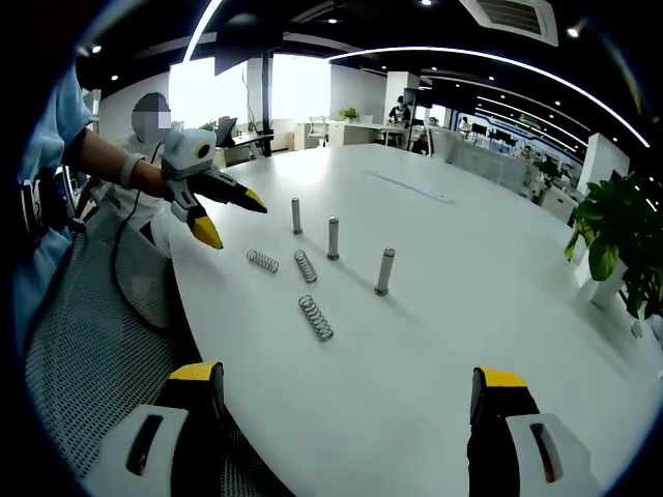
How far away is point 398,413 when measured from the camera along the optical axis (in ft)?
0.476

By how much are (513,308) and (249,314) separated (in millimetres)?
339

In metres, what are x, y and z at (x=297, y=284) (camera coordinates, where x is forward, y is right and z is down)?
(0.257, -0.053, 0.023)

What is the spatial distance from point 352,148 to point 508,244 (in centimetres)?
90.1

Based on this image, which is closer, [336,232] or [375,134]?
[336,232]

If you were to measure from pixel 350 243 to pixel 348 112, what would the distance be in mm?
4610

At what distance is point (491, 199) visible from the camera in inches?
23.39

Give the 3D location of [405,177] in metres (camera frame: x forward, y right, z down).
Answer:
(0.635, 0.199, -0.275)

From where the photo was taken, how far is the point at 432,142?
1.767 m

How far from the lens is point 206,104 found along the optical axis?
8.375ft

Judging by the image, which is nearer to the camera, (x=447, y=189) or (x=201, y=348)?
(x=201, y=348)

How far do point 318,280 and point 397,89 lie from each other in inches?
229.35

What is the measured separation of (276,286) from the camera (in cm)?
25.1

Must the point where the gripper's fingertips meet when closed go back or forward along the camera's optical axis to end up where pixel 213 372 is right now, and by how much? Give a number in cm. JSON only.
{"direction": "back", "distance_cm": 4.5}

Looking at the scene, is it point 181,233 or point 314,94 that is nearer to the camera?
point 181,233

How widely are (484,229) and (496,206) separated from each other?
244 mm

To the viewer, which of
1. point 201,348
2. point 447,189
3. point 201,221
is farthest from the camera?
point 447,189

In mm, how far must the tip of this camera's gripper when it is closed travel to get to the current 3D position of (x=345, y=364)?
62

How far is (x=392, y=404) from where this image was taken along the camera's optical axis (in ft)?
0.498

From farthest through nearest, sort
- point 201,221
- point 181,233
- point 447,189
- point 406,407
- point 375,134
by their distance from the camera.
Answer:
point 375,134 → point 447,189 → point 181,233 → point 201,221 → point 406,407

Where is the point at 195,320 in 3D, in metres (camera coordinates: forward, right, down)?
(0.201, -0.166, 0.063)

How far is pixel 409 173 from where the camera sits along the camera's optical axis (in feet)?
2.244

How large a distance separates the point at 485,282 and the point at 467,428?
213 mm

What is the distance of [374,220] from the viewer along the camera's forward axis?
1.282 feet

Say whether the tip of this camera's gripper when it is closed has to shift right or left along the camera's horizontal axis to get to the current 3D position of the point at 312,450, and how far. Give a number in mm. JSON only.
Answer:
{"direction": "left", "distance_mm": 27}

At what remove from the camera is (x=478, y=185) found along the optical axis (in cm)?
70.3

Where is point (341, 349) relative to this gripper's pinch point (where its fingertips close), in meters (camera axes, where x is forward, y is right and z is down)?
(0.068, -0.005, 0.017)
